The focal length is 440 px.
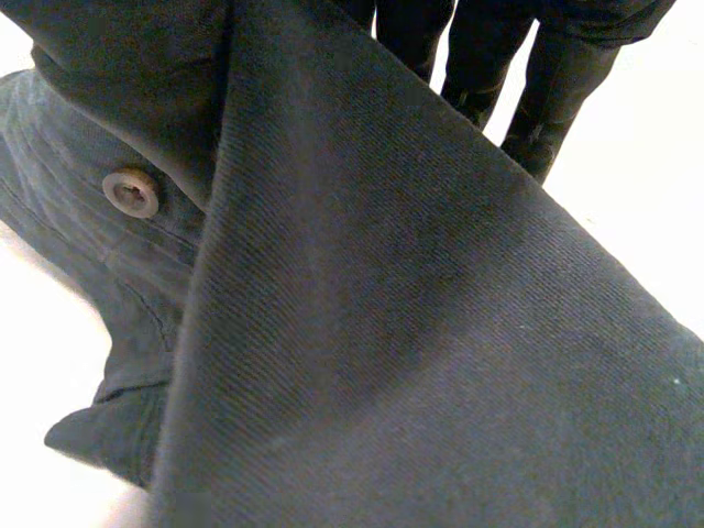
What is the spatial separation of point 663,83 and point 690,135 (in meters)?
0.080

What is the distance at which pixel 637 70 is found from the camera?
0.591 m

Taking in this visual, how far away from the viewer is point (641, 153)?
0.593m

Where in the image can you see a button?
(131,191)

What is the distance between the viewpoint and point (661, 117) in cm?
57.7

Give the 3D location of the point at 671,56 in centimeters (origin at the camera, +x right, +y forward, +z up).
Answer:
(43.0, 57.1, 27.1)

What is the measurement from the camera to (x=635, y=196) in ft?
1.970

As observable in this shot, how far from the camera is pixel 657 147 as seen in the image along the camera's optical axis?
1.912 feet

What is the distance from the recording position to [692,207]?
0.563 metres

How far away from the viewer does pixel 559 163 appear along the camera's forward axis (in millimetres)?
659

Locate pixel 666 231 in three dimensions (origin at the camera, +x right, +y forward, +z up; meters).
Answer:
(0.431, 0.581, 0.039)

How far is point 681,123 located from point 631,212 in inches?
4.98

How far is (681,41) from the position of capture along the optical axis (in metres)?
0.569
